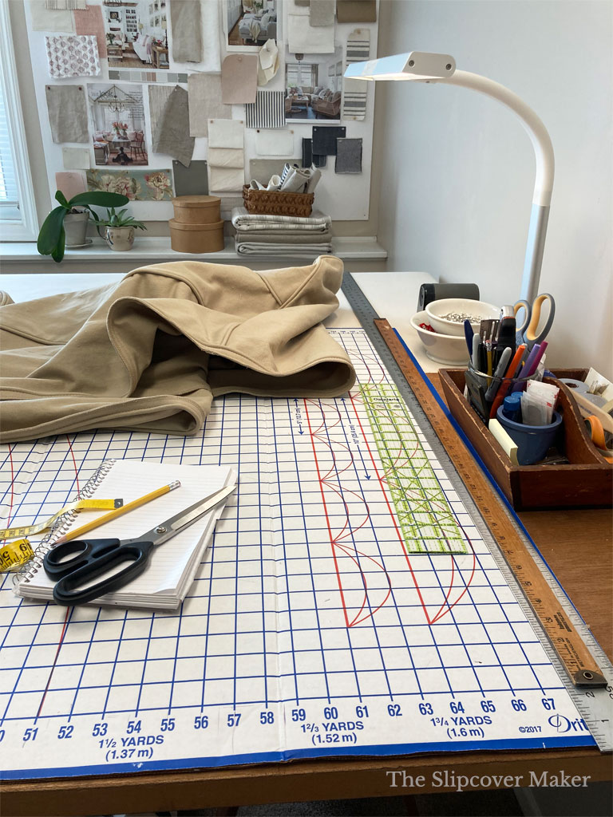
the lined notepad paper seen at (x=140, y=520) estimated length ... 24 cm
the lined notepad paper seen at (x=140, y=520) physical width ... 15 cm
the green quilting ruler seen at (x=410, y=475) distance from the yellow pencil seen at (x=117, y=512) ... 35 cm
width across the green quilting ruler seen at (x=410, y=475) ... 6 cm
